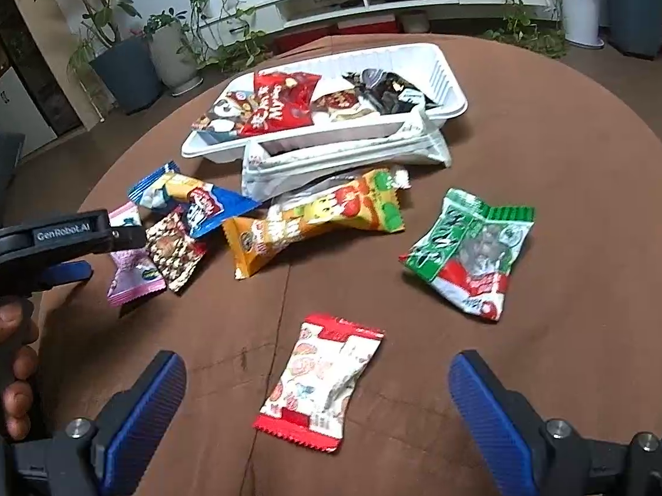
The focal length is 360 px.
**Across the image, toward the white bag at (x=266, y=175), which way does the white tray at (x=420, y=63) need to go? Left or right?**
left

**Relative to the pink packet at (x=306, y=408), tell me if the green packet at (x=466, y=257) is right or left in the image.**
right

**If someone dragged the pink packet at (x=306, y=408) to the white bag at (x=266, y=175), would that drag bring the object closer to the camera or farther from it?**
farther

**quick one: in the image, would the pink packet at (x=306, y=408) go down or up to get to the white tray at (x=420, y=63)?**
up

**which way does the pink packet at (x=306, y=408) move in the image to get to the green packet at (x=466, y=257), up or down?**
up

